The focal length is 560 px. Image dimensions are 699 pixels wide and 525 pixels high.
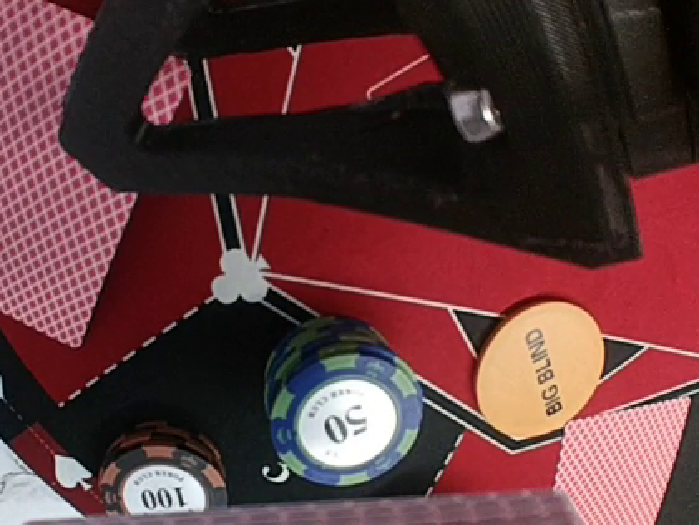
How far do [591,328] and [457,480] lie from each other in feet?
0.231

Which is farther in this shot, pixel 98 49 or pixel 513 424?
pixel 513 424

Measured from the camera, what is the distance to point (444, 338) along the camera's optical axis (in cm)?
16.9

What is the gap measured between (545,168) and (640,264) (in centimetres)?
14.8

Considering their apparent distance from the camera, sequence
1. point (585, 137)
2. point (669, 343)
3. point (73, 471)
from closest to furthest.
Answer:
1. point (585, 137)
2. point (73, 471)
3. point (669, 343)

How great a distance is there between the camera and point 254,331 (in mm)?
158

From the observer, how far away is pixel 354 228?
0.511 ft

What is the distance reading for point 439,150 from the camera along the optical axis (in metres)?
0.065

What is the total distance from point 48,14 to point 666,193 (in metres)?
0.196

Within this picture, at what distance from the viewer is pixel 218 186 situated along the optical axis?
7.9 cm

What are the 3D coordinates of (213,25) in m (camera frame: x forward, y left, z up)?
(0.106, 0.027, 0.049)

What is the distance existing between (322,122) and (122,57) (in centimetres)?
2.7

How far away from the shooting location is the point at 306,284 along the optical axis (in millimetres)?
158

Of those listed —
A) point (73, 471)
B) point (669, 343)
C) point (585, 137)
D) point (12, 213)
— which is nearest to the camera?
point (585, 137)

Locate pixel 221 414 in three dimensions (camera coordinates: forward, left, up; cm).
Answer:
(16.3, 3.9, -4.6)

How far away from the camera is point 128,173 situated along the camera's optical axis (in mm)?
81

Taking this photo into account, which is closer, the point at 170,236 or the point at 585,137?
the point at 585,137

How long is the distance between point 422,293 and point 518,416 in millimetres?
57

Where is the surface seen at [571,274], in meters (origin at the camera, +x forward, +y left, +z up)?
(0.172, -0.072, -0.003)

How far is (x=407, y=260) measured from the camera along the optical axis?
161 millimetres

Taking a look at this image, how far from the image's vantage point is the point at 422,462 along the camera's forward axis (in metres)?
0.180

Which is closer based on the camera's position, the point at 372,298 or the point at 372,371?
the point at 372,371

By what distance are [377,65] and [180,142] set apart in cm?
8.4
